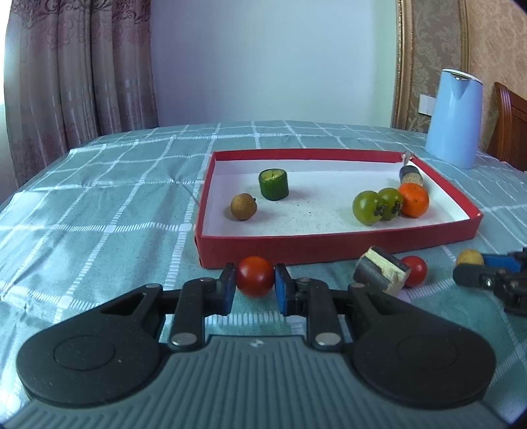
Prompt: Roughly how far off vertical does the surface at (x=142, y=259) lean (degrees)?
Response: 90°

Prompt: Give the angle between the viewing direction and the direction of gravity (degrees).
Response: 56°

